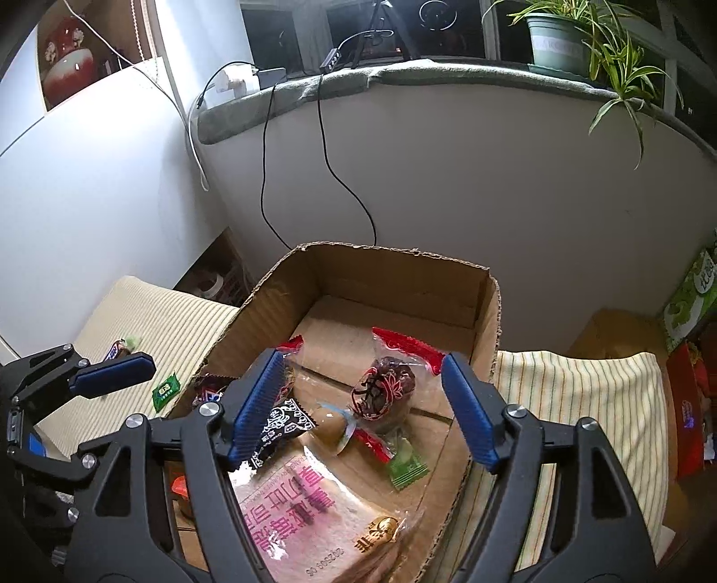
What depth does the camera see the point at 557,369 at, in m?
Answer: Around 0.170 m.
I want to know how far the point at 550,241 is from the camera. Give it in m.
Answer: Maybe 0.406 m.
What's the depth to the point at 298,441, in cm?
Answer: It's 14.5 cm away.
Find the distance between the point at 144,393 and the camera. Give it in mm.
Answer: The depth is 221 mm.
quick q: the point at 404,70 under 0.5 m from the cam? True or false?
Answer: true
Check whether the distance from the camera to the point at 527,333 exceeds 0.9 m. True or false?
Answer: false
